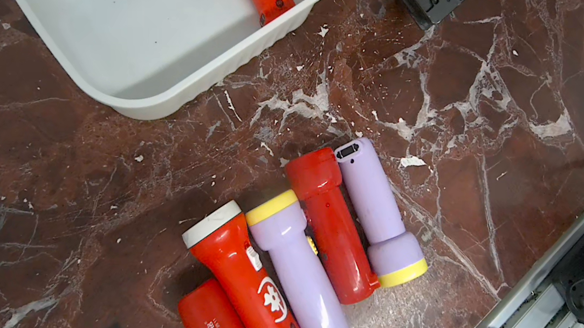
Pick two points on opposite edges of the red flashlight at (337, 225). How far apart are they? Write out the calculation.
Physical span ≈ 3.4 cm
Opposite edges: (314, 235), (352, 220)
Apparent span = √((352 − 314)² + (235 − 220)²) = 41 px
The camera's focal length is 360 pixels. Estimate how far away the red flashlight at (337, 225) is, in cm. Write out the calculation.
Distance from the camera = focal length × physical span / apparent span = 360 × 3.4 / 41 = 29.9 cm
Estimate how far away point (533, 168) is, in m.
0.403
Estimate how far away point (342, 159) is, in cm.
32.4
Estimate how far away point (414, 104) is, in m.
0.390
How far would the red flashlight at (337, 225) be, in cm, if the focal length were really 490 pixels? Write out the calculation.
Distance from the camera = focal length × physical span / apparent span = 490 × 3.4 / 41 = 40.6 cm
